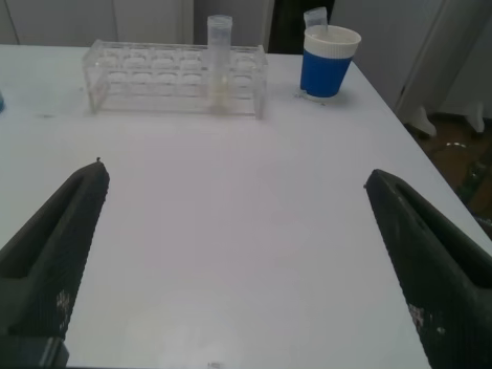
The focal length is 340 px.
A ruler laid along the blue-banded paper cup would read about 10.4 centimetres.
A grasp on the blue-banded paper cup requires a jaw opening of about 6.4 centimetres.
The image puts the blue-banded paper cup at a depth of 45.7 centimetres.
